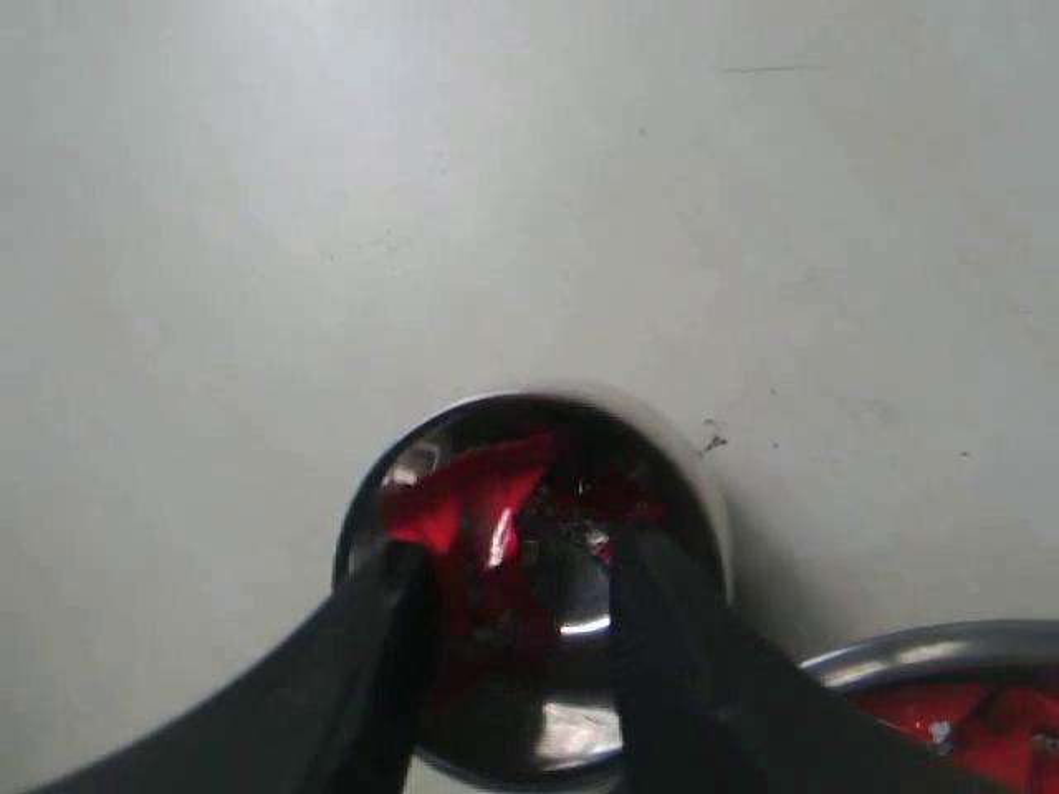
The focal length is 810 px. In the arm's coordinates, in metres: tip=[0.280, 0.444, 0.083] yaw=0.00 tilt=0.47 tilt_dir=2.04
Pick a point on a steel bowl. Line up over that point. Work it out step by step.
Steel bowl: pixel (538, 731)
Going straight down, the gripper lands at: (525, 576)
Gap right in the picture ≈ 0.000 m
Gap up in the picture ≈ -0.027 m
Picture right, in the arm's axes = (cos(yaw), sin(yaw)) = (cos(0.00), sin(0.00)) = (1.000, 0.000)
Picture up, in the arm's axes = (-sin(yaw), cos(yaw)) = (0.000, 1.000)
Move = gap right · picture right + gap up · picture up = 0.000 · (1.000, 0.000) + (-0.027) · (0.000, 1.000) = (0.000, -0.027) m
Goal = tip + move = (0.280, 0.444) + (0.000, -0.027) = (0.280, 0.417) m
Length of the move = √(0.000² + (-0.027)²) = 0.027 m
Lined up before moving (within 0.02 m)? 0.027 ≥ 0.02, so no
